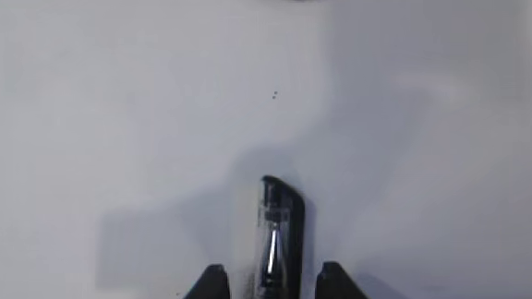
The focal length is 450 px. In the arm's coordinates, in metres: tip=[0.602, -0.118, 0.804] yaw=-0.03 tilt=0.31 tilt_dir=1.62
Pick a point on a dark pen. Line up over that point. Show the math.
Dark pen: at (282, 209)
Where the gripper would land: (270, 269)
Offset right in the picture ≈ 0.004 m
Offset up in the picture ≈ 0.016 m
Picture right, in the arm's axes = (cos(yaw), sin(yaw)) = (cos(-0.03), sin(-0.03)) = (1.000, -0.030)
Picture up, in the arm's axes = (-sin(yaw), cos(yaw)) = (0.030, 1.000)
Move = offset right × picture right + offset up × picture up = 0.004 × (1.000, -0.030) + 0.016 × (0.030, 1.000) = (0.004, 0.016) m
Target = tip + move = (0.602, -0.118) + (0.004, 0.016) = (0.606, -0.102) m
Length of the move = √(0.004² + 0.016²) = 0.016 m
Lined up before moving (within 0.02 m)? 0.016 < 0.02, so yes
